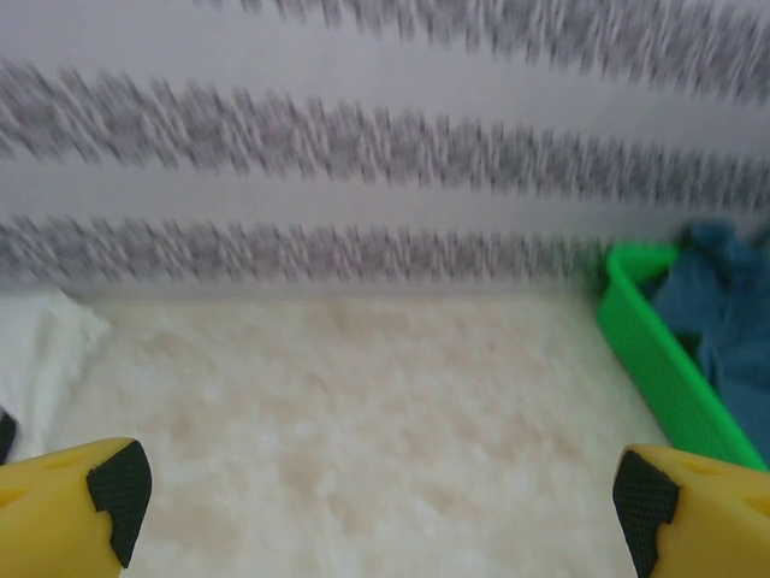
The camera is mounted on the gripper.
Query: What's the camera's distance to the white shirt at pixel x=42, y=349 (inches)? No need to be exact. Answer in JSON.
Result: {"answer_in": 16}
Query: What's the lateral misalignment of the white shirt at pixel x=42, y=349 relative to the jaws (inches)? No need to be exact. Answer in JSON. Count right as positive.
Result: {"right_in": -12}
